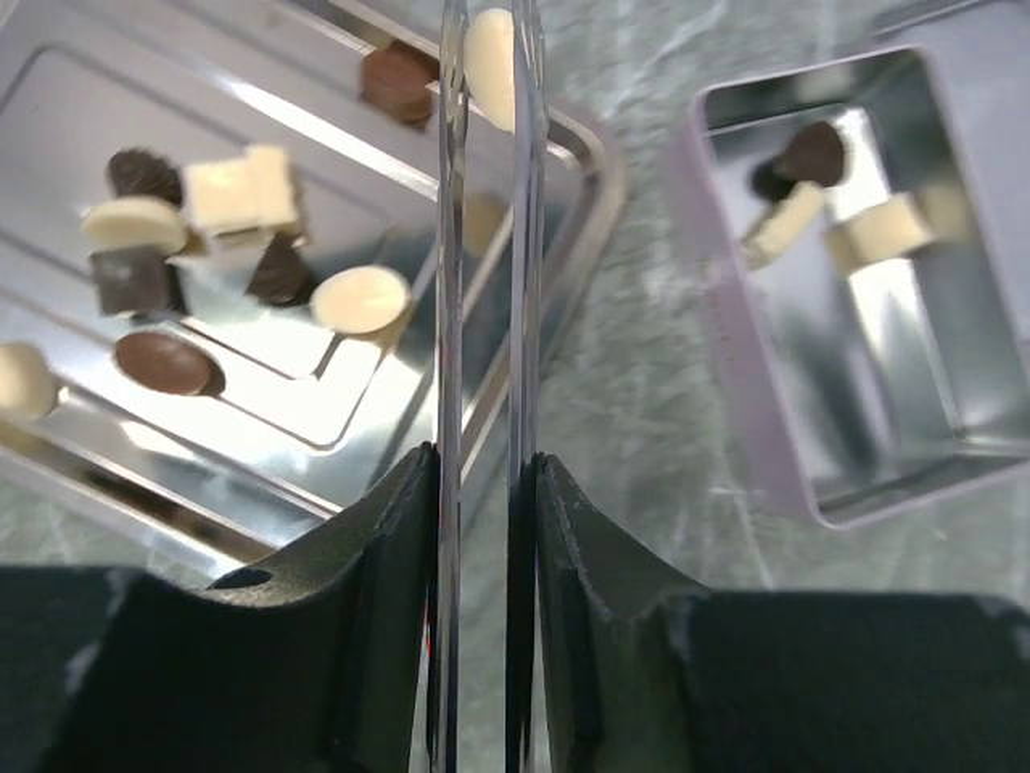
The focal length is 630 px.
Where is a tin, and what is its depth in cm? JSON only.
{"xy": [728, 306], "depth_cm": 27.2}
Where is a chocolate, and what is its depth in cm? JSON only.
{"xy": [358, 298], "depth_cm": 26.5}
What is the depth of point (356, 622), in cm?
7.0
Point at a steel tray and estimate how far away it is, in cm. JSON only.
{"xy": [322, 411], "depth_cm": 27.8}
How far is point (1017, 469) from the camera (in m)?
0.266
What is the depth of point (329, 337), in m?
0.281
